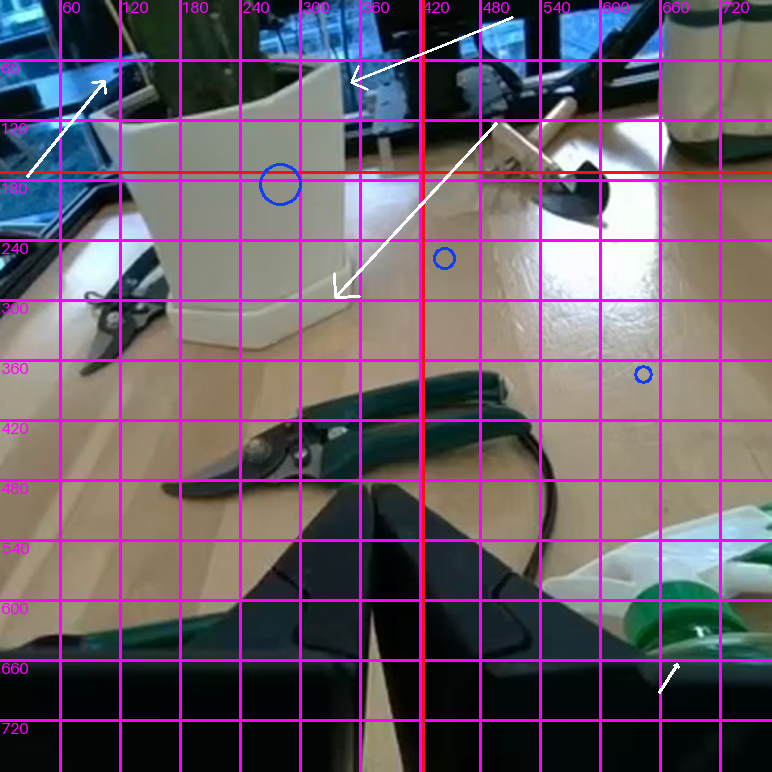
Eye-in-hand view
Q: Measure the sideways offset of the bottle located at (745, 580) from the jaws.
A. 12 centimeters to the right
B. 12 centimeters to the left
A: A. 12 centimeters to the right
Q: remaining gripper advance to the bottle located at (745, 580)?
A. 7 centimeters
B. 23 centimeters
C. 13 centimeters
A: A. 7 centimeters
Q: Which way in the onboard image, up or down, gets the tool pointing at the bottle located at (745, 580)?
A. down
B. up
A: A. down
